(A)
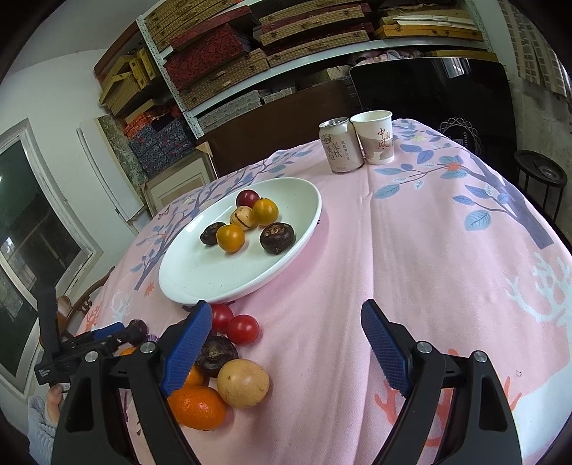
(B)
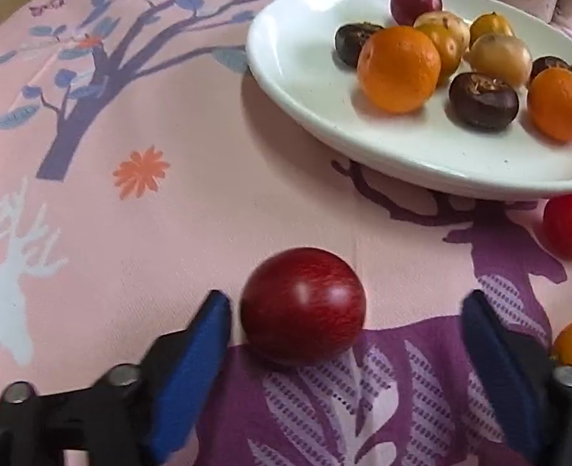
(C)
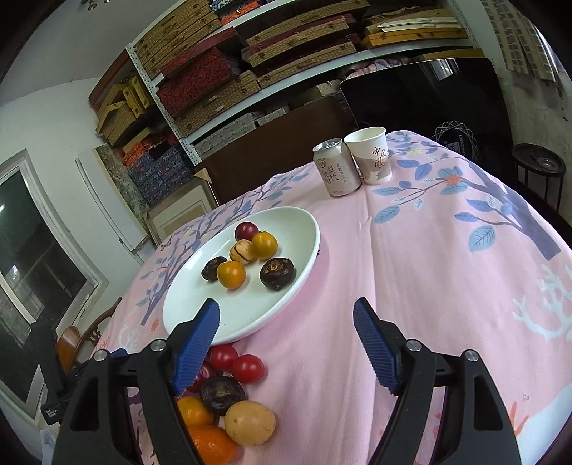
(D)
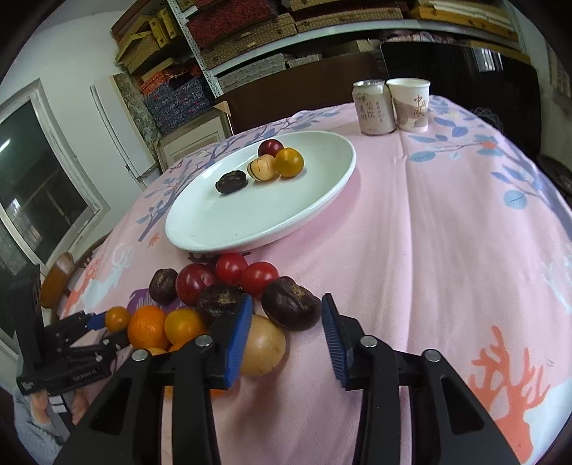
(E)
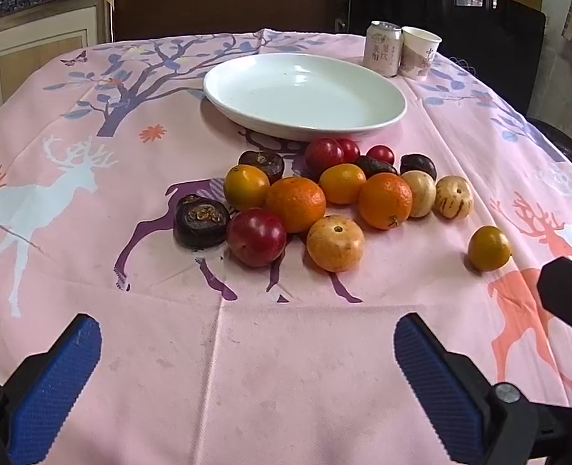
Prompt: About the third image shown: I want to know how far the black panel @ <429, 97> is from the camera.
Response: Looks like 27.8 in.

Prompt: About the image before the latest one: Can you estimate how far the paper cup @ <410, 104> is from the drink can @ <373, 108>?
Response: 2.4 in

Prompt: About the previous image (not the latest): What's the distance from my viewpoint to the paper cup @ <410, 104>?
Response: Maybe 9.6 in.

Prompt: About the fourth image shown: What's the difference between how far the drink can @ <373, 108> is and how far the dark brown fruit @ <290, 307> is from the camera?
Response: Looks like 5.9 in.

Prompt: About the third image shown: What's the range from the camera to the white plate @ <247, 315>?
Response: It's 9.5 in away.

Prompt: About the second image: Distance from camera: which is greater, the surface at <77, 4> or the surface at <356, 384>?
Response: Probably the surface at <77, 4>.

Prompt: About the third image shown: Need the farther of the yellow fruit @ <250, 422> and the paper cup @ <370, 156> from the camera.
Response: The more distant is the paper cup.

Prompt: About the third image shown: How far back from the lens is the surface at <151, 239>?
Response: Maybe 57.5 in.

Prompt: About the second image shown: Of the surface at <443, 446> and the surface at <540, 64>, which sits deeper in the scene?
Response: Looks like the surface at <540, 64>.

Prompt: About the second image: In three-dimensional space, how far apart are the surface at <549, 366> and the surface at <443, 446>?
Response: Just about 2.3 in.

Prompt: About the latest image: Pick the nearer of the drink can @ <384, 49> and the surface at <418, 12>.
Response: The drink can @ <384, 49> is nearer.

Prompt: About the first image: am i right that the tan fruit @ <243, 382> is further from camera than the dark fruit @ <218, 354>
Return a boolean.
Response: False

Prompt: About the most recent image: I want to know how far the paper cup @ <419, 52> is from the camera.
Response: Somewhere near 20.8 in.

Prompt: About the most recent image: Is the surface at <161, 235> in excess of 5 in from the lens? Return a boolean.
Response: True

